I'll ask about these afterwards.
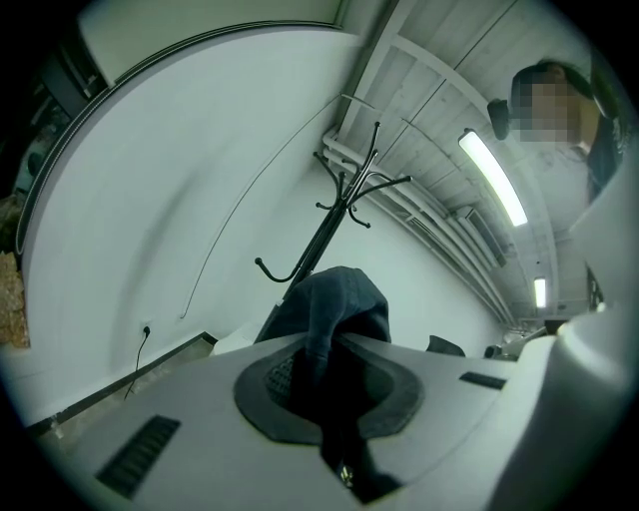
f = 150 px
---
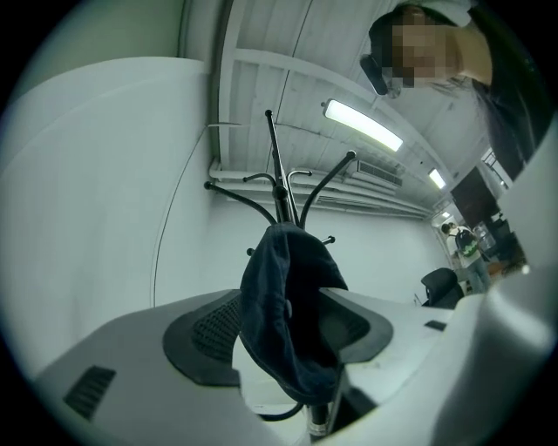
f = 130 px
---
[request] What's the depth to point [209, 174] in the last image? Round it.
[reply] approx. 5 ft
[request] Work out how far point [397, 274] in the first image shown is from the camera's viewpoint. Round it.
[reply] approx. 6 ft
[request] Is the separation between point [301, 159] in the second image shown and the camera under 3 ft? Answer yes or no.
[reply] no
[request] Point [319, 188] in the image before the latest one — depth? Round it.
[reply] approx. 6 ft
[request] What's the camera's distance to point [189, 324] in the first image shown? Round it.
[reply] approx. 3 ft
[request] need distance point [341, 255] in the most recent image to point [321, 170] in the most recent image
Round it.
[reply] approx. 4 ft
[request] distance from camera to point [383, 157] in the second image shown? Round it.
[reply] approx. 6 ft
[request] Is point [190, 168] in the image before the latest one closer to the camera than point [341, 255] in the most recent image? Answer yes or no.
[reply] yes
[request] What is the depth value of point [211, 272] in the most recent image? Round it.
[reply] approx. 4 ft
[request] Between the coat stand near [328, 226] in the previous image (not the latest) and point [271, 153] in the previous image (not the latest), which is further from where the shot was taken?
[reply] point [271, 153] in the previous image (not the latest)
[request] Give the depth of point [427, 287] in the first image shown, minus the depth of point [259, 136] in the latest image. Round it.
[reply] 2 ft
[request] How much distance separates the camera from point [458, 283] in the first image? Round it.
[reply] approx. 7 ft
